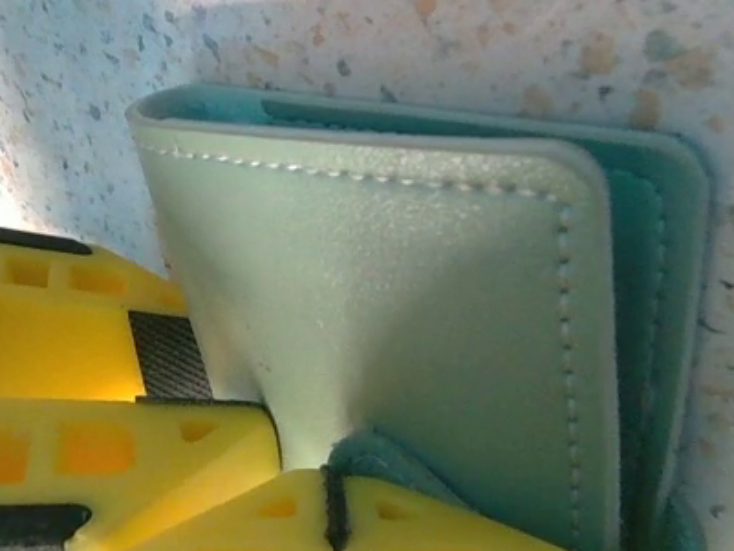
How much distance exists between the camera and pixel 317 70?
9.3 centimetres

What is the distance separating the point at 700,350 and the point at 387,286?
0.03 meters

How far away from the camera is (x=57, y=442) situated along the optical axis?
3.55 inches

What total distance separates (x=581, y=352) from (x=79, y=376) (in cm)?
9.1

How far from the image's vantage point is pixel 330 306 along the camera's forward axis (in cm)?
8.6

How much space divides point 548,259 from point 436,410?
0.03 m

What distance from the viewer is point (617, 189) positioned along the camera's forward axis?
0.230 ft

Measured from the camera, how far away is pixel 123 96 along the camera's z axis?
0.412ft

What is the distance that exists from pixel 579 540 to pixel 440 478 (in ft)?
0.06

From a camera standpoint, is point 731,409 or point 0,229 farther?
point 0,229

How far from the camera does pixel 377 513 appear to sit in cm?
7.9

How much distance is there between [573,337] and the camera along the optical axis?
6.7 centimetres

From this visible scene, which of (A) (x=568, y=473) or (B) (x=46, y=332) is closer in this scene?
(A) (x=568, y=473)

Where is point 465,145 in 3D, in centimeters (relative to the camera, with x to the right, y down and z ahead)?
(0.9, -1.2, 6.4)

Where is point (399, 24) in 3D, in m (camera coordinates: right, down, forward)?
(0.004, -0.029, 0.081)

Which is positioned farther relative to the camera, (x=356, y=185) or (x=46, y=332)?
(x=46, y=332)

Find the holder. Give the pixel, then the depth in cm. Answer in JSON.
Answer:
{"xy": [388, 271], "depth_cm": 7.7}

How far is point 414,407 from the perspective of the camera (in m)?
0.09
